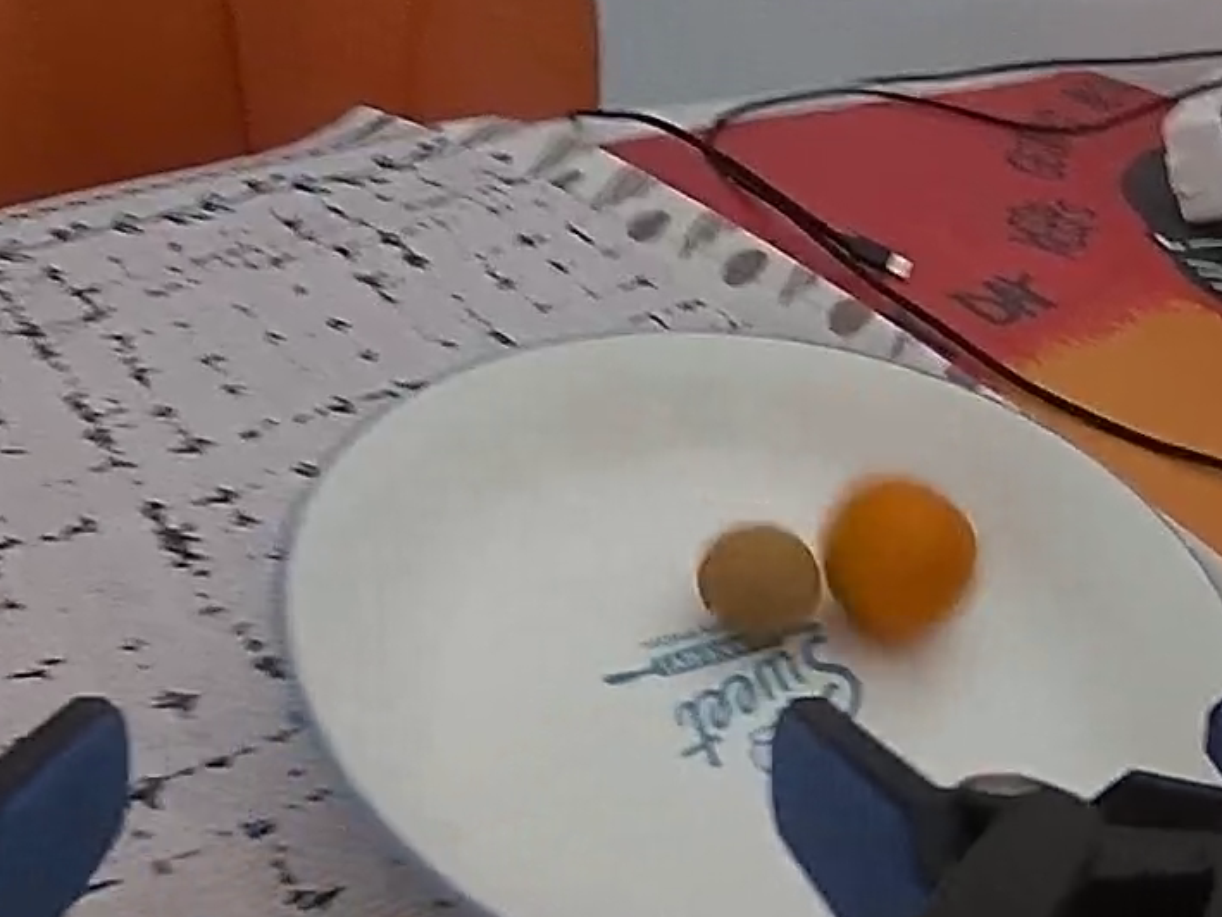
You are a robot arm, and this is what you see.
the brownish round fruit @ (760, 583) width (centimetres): 3
